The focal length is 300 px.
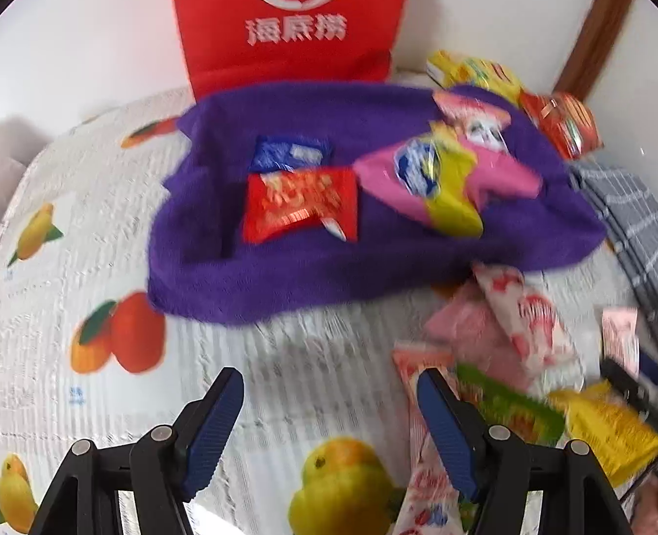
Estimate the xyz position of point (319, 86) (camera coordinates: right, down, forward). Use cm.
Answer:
(-0.9, -17.5, 25.3)

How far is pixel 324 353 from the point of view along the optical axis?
156 millimetres

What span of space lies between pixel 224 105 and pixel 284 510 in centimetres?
30.5

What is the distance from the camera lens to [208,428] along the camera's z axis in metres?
0.075

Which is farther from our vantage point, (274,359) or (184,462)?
(274,359)

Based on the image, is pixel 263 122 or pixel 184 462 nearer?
pixel 184 462

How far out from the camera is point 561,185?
214 mm

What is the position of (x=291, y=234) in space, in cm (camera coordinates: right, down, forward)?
(-2.4, -2.1, 18.7)

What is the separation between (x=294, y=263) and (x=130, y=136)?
0.940 ft

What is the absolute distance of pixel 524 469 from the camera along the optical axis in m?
0.050

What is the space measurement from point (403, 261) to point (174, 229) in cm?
12.1

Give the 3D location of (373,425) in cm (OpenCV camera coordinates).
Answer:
(2.3, 8.0, 13.7)

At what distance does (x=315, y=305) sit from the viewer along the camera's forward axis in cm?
16.2

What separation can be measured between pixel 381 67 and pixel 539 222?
0.781ft

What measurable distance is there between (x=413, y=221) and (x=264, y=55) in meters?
0.226

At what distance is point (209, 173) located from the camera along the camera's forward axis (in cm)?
16.7

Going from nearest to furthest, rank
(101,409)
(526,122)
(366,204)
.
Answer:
1. (101,409)
2. (366,204)
3. (526,122)

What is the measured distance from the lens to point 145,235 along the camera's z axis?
19.1cm

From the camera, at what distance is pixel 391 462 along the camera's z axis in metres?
0.127

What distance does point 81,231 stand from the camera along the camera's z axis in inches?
7.50

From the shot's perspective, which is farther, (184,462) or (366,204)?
(366,204)

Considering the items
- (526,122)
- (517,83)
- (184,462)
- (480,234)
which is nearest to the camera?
(184,462)
